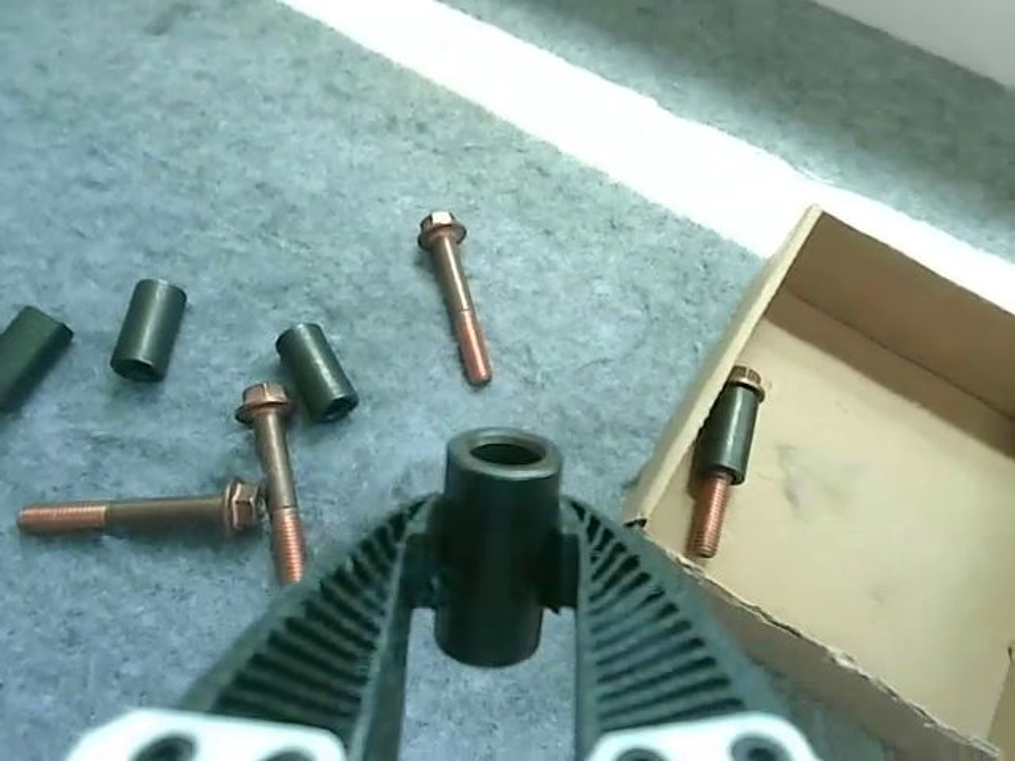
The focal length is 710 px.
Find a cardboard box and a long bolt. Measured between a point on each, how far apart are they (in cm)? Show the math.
Cardboard box: at (861, 571), depth ≈ 26.3 cm
Long bolt: at (233, 508), depth ≈ 23.0 cm
Difference in the image plane ≈ 21.8 cm
Depth difference = 26.3 - 23.0 = 3.3 cm
Total distance = √(difference in the image plane² + depth difference²) = √(21.8² + 3.3²) = 22.0 cm
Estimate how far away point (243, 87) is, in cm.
32.7
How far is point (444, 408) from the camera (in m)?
0.27
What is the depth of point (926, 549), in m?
0.27
